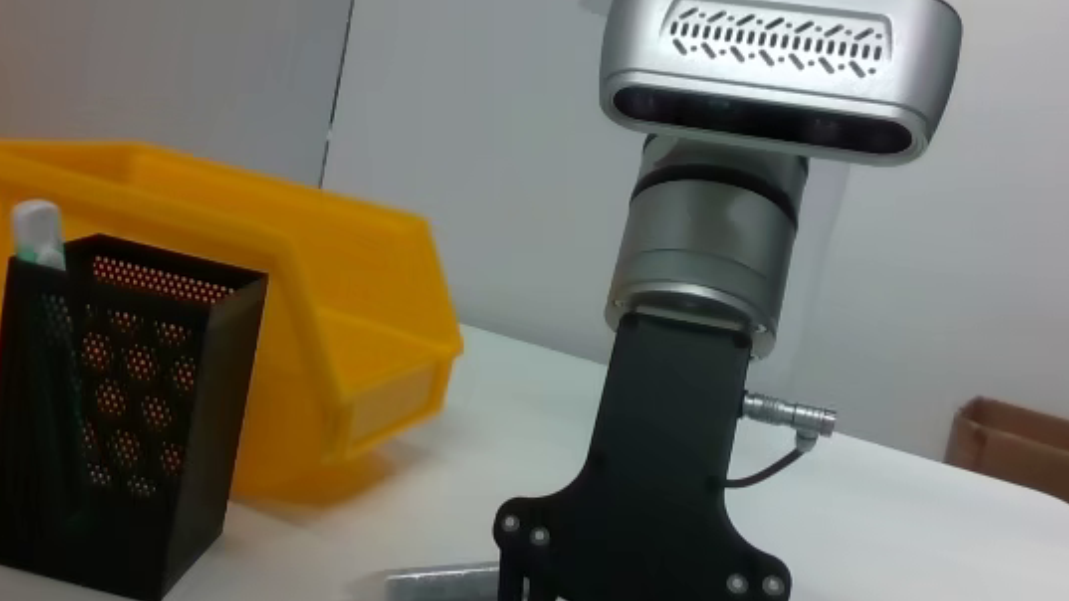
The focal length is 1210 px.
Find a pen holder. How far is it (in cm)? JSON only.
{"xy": [126, 351], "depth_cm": 41.2}
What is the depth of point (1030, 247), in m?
2.912
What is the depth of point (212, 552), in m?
0.481
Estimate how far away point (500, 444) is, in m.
0.689
